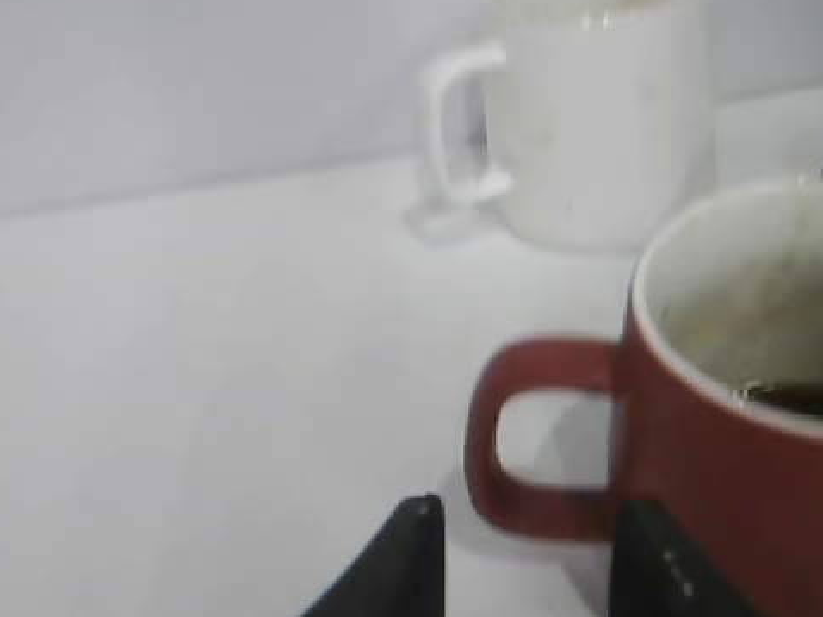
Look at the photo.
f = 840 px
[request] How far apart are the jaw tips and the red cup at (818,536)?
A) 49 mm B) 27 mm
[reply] A)
